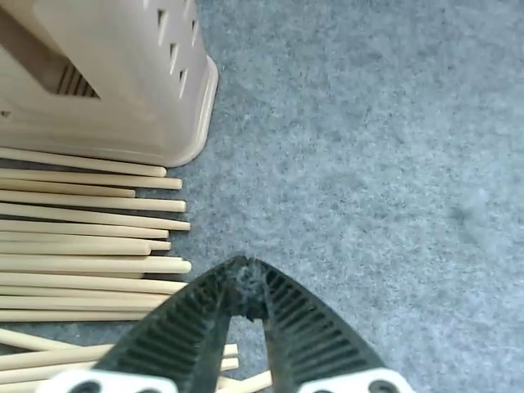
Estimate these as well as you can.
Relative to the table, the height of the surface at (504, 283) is 0.0 centimetres.
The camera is 17.8 centimetres above the table.
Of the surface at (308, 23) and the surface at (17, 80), the surface at (17, 80) is higher.
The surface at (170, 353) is 8.7 centimetres above the table.
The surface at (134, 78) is 6.8 centimetres above the table.
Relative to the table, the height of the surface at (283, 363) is 8.6 centimetres.
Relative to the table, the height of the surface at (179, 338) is 8.3 centimetres.
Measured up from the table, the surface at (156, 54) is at 7.2 centimetres.
